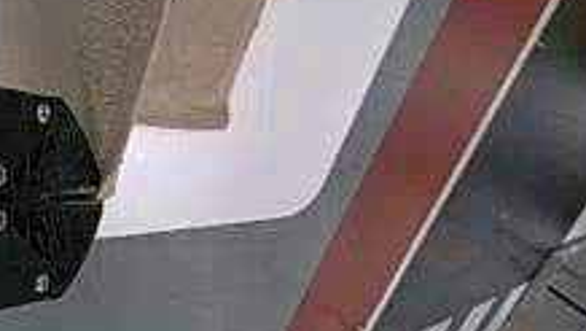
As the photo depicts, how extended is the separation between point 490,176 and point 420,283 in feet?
2.62

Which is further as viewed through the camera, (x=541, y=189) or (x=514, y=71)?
(x=541, y=189)

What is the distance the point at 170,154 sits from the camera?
17.17 inches

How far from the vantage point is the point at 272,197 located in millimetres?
553

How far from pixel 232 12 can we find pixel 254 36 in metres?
0.04

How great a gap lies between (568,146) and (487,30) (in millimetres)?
2273

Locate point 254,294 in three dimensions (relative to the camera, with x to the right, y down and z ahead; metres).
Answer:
(-0.157, 0.519, 2.325)

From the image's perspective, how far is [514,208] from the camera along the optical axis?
4.25 m

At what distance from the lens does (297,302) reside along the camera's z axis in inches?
103.68

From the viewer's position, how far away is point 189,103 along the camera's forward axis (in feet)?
1.34

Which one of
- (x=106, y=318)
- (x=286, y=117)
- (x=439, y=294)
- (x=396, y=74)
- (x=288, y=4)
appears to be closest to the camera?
(x=288, y=4)

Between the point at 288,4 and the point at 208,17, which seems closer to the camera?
the point at 208,17

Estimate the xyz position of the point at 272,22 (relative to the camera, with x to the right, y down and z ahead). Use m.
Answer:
(-0.015, -0.105, 0.437)

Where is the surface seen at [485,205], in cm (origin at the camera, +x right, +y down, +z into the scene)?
(123.5, 26.1, 373.7)

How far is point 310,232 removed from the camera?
2361mm

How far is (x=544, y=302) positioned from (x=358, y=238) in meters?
5.24

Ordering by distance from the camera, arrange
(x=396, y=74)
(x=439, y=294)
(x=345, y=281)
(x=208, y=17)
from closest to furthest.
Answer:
(x=208, y=17) → (x=396, y=74) → (x=345, y=281) → (x=439, y=294)

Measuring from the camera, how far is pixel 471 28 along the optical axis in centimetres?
237.8

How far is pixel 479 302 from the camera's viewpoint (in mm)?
5038

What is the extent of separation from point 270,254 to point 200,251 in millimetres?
397

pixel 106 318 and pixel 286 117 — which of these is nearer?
pixel 286 117

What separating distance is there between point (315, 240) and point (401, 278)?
1.14 meters

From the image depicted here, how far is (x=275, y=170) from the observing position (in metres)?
0.54
